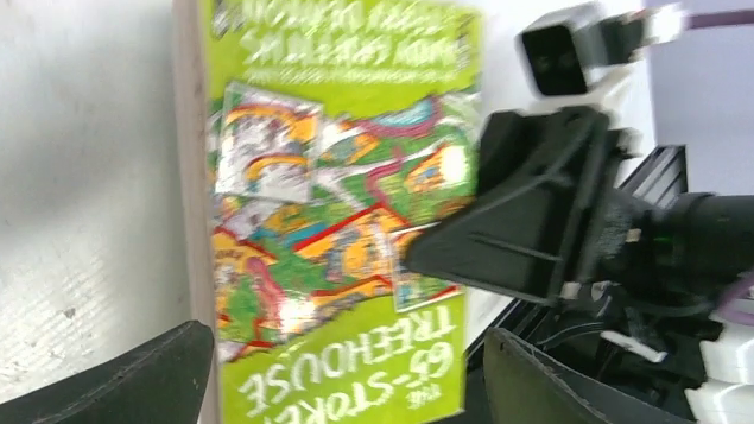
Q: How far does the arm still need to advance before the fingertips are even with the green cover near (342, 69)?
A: 10.5 cm.
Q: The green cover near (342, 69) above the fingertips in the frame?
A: Yes.
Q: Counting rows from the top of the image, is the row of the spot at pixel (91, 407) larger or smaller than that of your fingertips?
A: Larger.
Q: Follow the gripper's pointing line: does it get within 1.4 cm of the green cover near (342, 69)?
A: No.
